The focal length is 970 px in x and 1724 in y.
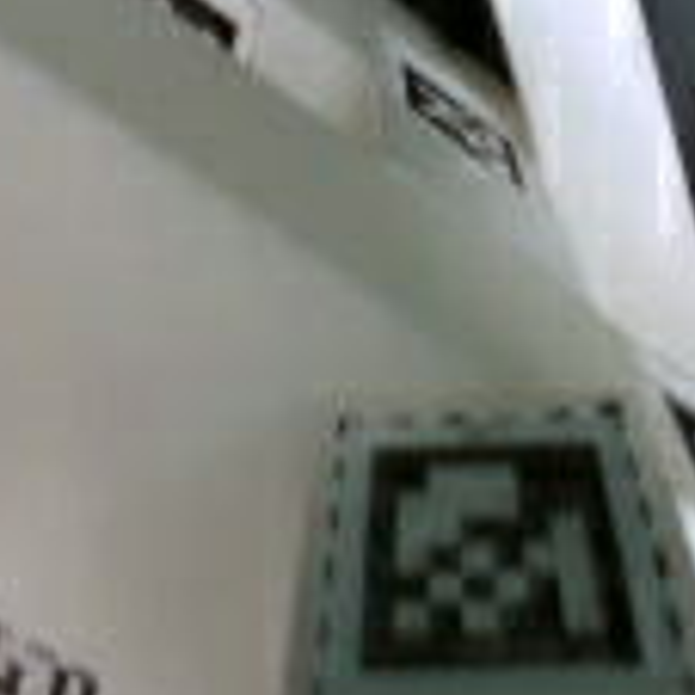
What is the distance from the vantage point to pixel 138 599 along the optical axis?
0.322 feet

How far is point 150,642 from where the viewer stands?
0.099m

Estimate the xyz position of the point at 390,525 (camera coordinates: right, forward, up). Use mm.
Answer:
(3, 76, -8)

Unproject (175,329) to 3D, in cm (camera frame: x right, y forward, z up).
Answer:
(-1.6, 9.3, 0.1)

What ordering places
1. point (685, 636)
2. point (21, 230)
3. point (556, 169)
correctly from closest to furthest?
point (685, 636)
point (21, 230)
point (556, 169)

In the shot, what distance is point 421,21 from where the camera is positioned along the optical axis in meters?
0.182

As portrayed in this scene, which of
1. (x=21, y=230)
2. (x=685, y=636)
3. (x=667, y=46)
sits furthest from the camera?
(x=667, y=46)

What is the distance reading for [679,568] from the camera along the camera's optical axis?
0.233ft

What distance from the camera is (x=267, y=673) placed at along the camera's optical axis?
0.099 m

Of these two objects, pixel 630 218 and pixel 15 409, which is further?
pixel 630 218

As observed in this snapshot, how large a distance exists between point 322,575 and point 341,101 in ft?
0.284

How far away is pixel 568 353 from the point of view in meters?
0.102

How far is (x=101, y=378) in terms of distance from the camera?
94 mm

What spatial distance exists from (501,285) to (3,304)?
0.167 ft

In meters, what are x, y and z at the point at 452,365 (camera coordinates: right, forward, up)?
(0.010, 0.093, -0.001)

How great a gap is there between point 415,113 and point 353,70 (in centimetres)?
1.3

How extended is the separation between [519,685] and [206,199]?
0.042 meters

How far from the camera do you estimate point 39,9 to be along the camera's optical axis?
3.84 inches

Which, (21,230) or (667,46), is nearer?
(21,230)

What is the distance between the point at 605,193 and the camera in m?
0.157

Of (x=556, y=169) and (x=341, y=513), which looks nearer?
(x=341, y=513)

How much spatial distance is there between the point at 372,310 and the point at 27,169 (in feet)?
0.106

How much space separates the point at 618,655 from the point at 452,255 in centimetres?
4.5
